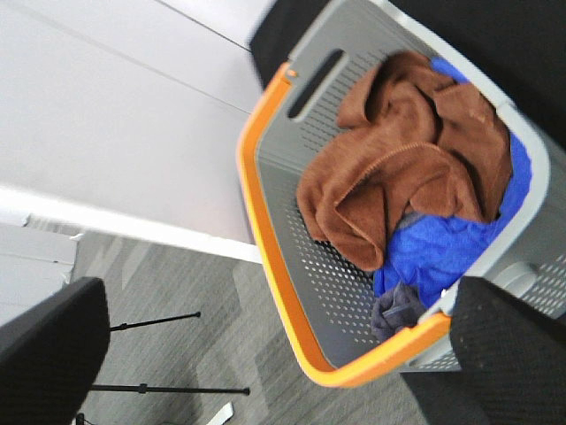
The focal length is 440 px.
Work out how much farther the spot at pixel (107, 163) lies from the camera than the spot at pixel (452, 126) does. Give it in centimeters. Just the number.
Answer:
7.0
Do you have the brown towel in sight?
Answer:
yes
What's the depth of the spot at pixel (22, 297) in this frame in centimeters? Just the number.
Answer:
296.7
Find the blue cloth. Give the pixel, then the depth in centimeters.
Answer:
(443, 257), 43.9 centimeters
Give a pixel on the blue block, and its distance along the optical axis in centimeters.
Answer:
not in frame
